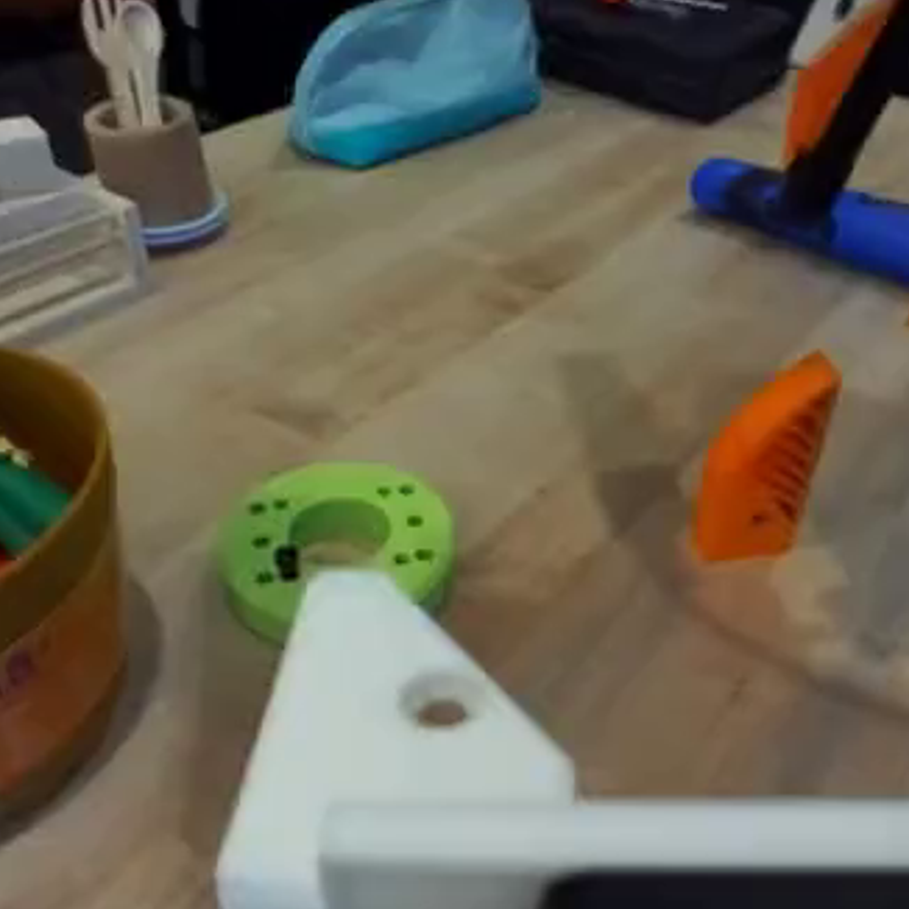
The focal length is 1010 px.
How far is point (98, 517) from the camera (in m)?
0.28
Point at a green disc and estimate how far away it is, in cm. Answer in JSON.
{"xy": [335, 511], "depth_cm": 39.9}
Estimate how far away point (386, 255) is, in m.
0.60
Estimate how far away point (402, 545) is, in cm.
38.0
